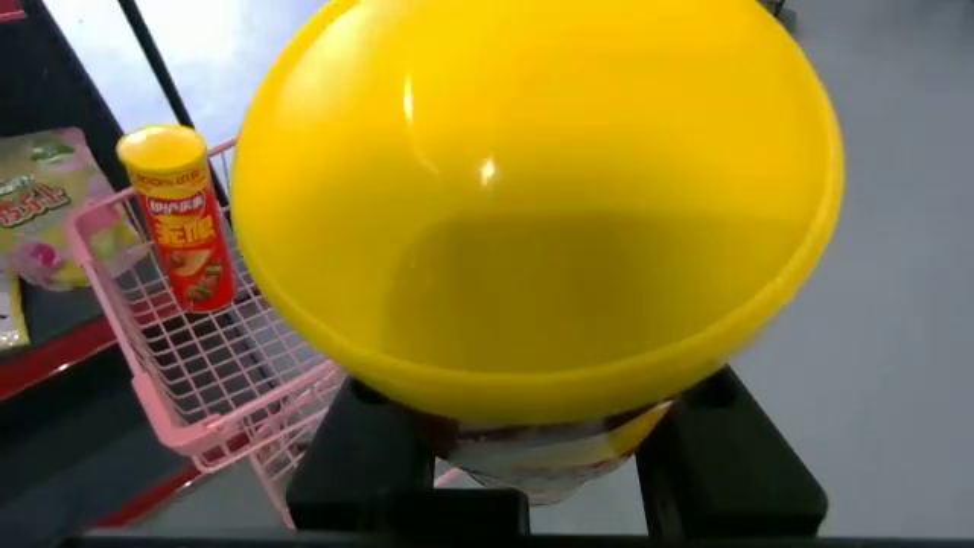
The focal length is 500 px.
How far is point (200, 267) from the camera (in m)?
0.531
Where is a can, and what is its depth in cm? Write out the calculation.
Location: (160, 151)
Edge pixels: (149, 231), (218, 204)
Apparent size = √((218 − 149)² + (231 − 204)²) = 74 px
True size ≈ 6.9 cm
Depth = focal length × true size ÷ apparent size = 500 × 6.9 ÷ 74 = 46.6 cm
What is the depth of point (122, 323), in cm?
45.8
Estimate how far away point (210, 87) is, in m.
1.750
